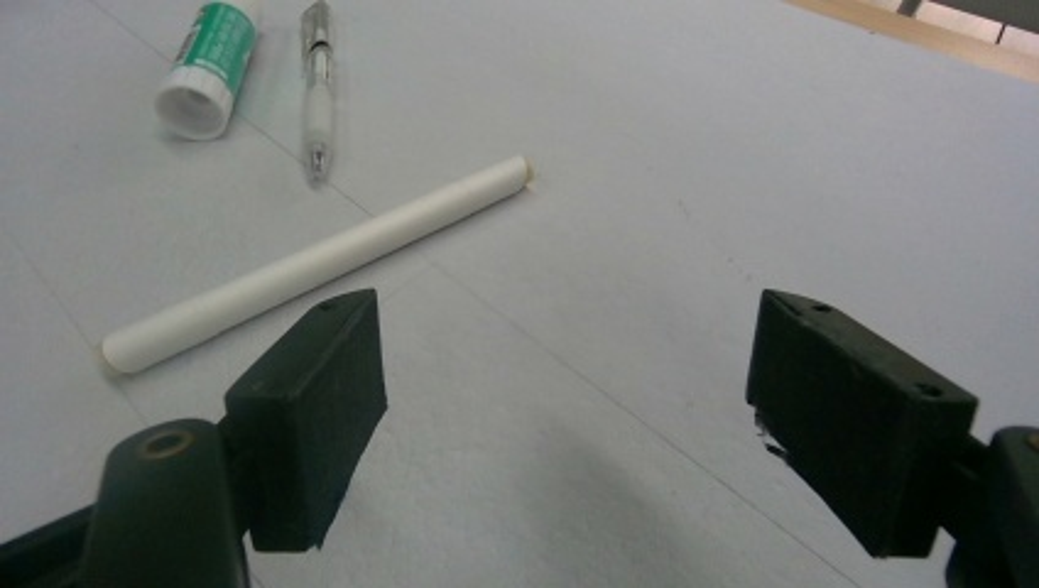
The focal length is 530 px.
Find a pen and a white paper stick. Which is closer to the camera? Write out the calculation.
Pen: at (319, 109), depth ≈ 22.9 cm
White paper stick: at (192, 322), depth ≈ 15.2 cm
Compare the depths: 15.2 < 22.9
Closer to the camera: white paper stick
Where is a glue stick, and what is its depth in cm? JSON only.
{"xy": [199, 86], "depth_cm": 20.2}
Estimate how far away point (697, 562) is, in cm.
12.8
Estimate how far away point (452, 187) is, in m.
0.190
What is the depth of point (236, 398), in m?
0.065
